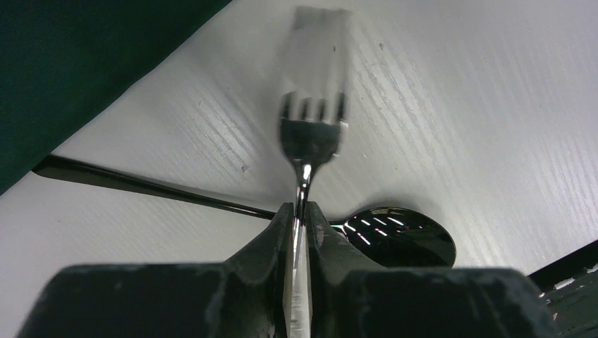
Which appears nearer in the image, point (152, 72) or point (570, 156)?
point (152, 72)

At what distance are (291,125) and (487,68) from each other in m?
0.094

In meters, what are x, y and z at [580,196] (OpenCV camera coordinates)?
(0.150, 0.015, 0.163)

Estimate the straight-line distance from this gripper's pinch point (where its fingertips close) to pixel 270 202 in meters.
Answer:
0.017

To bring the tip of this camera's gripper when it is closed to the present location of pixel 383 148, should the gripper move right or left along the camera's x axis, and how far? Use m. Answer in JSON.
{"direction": "right", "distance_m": 0.041}

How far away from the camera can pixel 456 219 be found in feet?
0.542

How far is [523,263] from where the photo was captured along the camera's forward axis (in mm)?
177

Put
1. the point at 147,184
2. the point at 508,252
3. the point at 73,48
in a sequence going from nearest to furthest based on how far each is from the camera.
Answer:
1. the point at 73,48
2. the point at 147,184
3. the point at 508,252

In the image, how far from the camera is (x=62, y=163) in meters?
0.145

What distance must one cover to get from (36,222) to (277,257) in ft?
0.495

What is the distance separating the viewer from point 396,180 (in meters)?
0.156

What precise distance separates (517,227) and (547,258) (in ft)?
0.104

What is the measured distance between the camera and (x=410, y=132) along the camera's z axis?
147mm

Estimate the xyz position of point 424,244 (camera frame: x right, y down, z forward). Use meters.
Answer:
(0.061, 0.038, 0.152)

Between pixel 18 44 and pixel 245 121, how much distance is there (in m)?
0.093

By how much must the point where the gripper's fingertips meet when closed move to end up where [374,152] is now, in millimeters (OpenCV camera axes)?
(37, -27, 1)

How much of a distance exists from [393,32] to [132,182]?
0.141 meters

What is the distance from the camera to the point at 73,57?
122 millimetres

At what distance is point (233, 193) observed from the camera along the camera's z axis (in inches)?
6.09

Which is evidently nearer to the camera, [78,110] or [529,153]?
[78,110]

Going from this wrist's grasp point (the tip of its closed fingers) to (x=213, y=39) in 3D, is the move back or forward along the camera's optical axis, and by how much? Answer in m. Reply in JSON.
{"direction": "back", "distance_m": 0.019}

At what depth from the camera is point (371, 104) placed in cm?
14.2

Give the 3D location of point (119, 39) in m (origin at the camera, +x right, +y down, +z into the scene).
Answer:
(-0.074, -0.052, 0.120)

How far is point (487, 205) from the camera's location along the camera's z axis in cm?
16.3

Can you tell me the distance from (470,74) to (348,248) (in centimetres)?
10.5

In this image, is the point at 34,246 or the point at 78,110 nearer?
the point at 78,110

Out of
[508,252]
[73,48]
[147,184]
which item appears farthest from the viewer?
[508,252]
